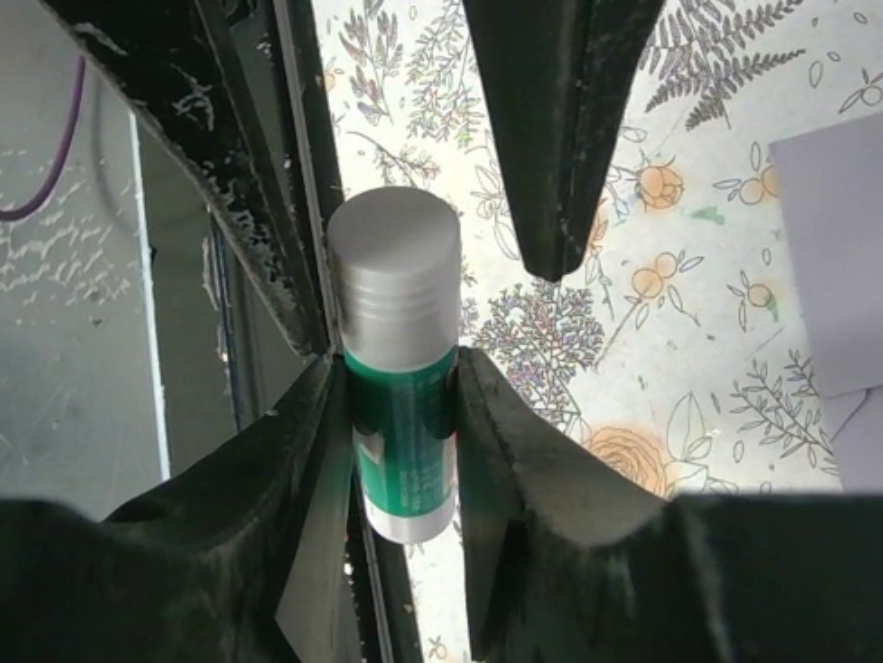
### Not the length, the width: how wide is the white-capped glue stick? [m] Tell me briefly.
0.017 meters

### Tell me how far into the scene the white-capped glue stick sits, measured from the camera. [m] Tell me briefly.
0.115 meters or so.

